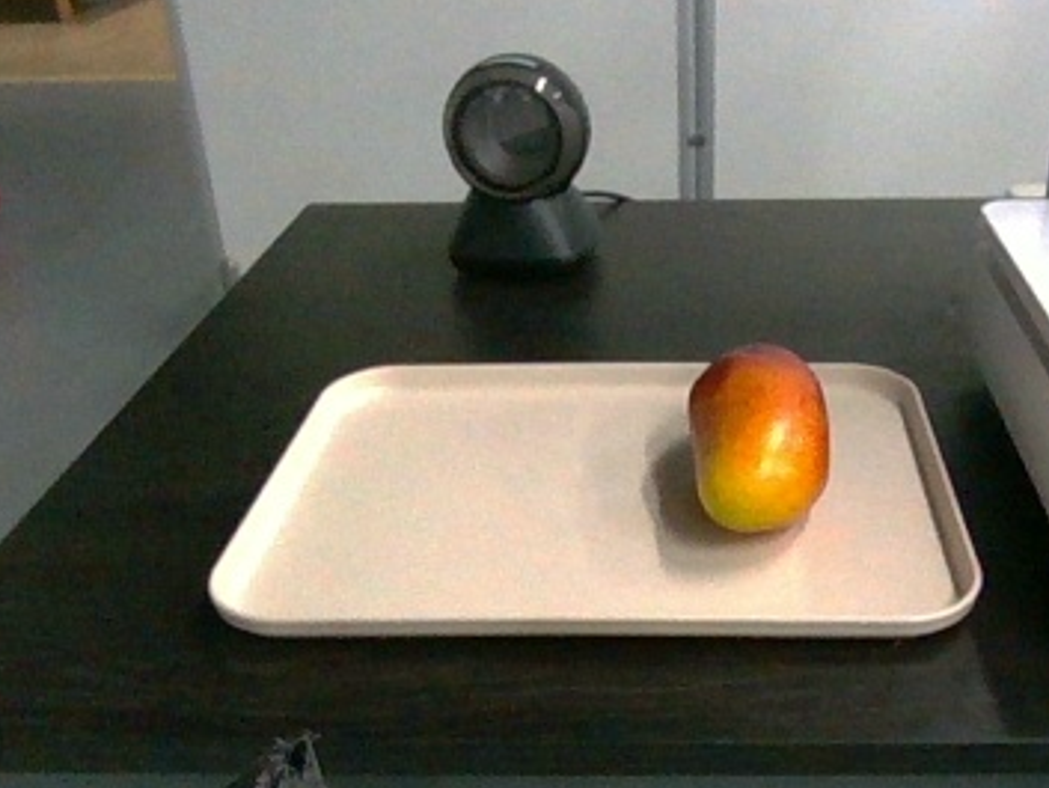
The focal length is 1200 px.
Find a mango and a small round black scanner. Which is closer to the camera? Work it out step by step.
Mango: pixel (759, 435), depth ≈ 48.8 cm
Small round black scanner: pixel (518, 165), depth ≈ 75.2 cm
Compare the depths: 48.8 < 75.2
Closer: mango
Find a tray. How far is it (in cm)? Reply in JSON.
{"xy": [459, 521], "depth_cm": 52.1}
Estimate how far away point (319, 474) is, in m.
0.56
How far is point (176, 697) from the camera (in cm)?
42.8
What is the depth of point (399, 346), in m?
0.69
